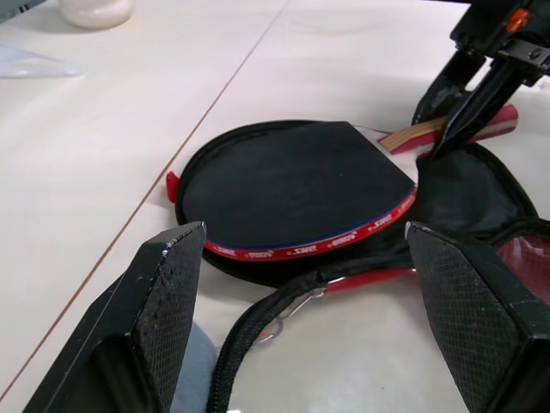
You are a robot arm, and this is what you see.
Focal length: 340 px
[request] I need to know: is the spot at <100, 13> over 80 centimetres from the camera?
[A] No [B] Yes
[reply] [A]
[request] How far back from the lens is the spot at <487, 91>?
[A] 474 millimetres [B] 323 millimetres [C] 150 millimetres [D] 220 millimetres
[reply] [D]
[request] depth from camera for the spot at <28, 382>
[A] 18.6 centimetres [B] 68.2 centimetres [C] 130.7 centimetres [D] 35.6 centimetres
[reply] [A]
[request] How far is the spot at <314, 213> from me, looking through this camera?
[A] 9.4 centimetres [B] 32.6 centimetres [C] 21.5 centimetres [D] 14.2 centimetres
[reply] [C]
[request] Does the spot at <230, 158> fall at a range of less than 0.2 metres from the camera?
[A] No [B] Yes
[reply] [A]
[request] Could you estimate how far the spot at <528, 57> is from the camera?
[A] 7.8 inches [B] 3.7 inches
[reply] [A]
